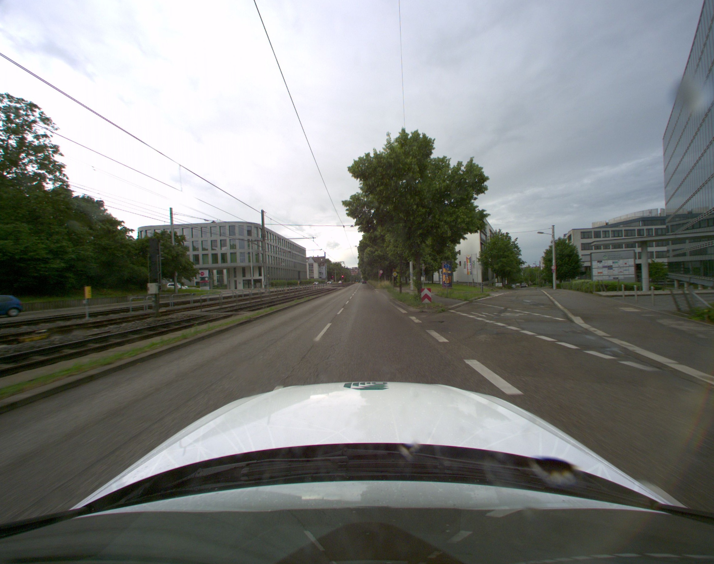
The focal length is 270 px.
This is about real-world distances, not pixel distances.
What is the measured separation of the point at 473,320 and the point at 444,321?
3.27 ft

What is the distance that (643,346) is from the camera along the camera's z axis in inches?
235

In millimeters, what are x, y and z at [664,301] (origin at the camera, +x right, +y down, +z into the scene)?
(15145, 1066, 13382)

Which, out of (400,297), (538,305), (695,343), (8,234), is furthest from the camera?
(8,234)

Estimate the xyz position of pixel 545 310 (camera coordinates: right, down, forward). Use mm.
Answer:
(8809, 1422, 12809)

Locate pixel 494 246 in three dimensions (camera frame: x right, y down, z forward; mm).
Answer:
(30313, -7634, 61375)

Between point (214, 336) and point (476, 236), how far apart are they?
71.3 meters

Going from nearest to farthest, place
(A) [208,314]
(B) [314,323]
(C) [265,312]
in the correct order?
1. (B) [314,323]
2. (C) [265,312]
3. (A) [208,314]

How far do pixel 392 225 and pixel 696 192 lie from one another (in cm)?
4523

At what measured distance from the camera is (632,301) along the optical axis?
45.6ft

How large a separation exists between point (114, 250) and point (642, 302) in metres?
42.7

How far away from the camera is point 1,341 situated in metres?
8.02

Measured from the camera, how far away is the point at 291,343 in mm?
6610

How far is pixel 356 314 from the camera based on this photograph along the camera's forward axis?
1191 centimetres

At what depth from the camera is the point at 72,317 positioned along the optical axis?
549 inches

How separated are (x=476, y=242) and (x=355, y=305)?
61.5 meters

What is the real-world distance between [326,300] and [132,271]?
78.2 ft

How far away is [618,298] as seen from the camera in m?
16.2

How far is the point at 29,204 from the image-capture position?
91.3 feet

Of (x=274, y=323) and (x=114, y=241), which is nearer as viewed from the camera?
(x=274, y=323)

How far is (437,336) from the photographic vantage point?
7.13m

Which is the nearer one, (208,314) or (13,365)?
(13,365)
